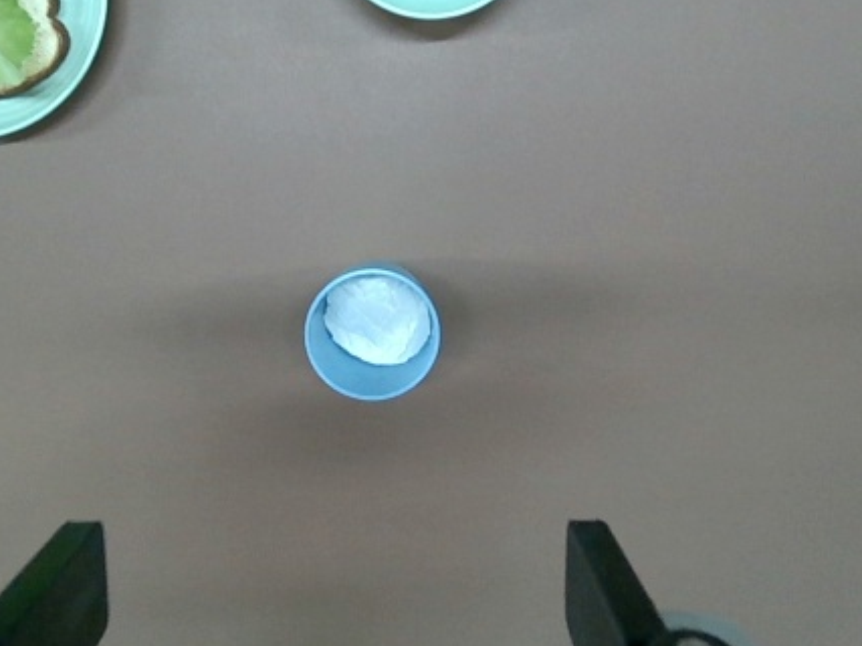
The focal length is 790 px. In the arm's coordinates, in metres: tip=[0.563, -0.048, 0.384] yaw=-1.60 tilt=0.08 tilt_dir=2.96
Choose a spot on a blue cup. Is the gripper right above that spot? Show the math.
Blue cup: at (326, 354)
Where the gripper would land: (379, 241)
Gap right in the image ≈ -0.036 m
Gap up in the image ≈ -0.069 m
Image right, in the arm's axes = (cos(yaw), sin(yaw)) = (cos(-1.60), sin(-1.60)) = (-0.029, -1.000)
Image up, in the arm's axes = (-sin(yaw), cos(yaw)) = (1.000, -0.029)
Move = gap right × image right + gap up × image up = -0.036 × (-0.029, -1.000) + (-0.069) × (1.000, -0.029) = (-0.068, 0.038) m
Goal = tip + move = (0.563, -0.048) + (-0.068, 0.038) = (0.495, -0.010) m
Length of the move = √((-0.068)² + 0.038²) = 0.078 m
Lined up (within 0.02 m)? 0.078 ≥ 0.02, so no
